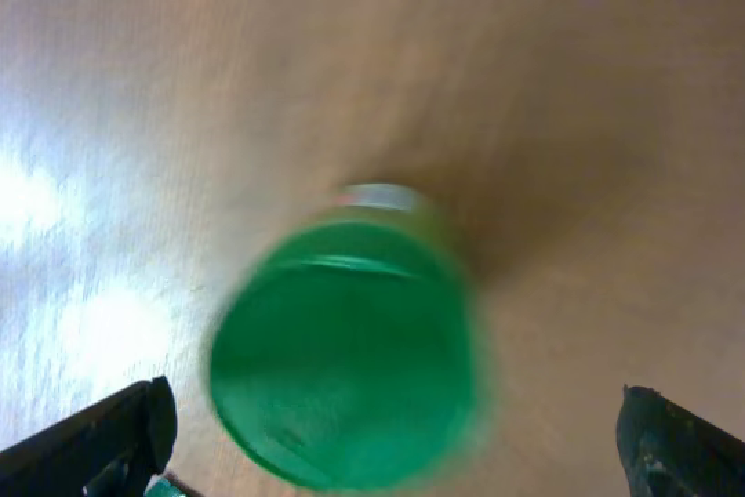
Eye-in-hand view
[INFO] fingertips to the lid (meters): 0.010 to the left / 0.008 up / 0.009 forward
